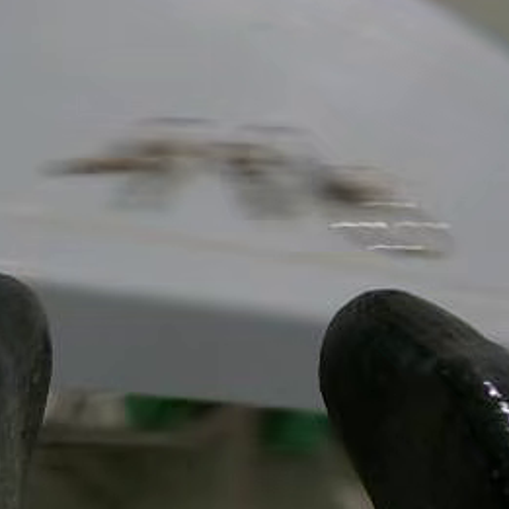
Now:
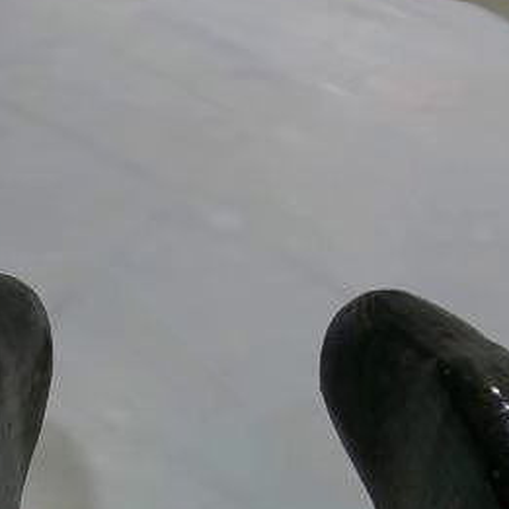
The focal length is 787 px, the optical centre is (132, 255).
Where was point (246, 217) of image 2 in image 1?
[41, 55]
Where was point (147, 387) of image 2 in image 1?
out of view
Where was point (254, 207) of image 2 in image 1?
[53, 52]
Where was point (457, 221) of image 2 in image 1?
[239, 85]
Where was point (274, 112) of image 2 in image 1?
[125, 14]
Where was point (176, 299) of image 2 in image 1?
out of view
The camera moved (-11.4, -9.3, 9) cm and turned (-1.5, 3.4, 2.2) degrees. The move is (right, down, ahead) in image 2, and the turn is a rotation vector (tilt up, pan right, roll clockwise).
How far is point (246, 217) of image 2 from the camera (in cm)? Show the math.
Match in image 1: (41, 55)
Lens distortion: small
With the camera's turn undone = (41, 55) rotated by (1.5, -3.4, -2.2) degrees = (-16, 36)
Shift in x = -16 - 246 = -262 px
Pixels from centre = -16 - 132 = -148 px
Depth = (focal length * move right - pixels from centre * move ahead) / shift = (787 * (-11.4) - (-148) * 9) / (-262) = (-8971.8 - (-1332)) / (-262) = -7639.8 / (-262) = 29.2 cm
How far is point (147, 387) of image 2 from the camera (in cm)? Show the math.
Match in image 1: out of view, so can't triangulate
Estimated depth ~ 19.6 cm
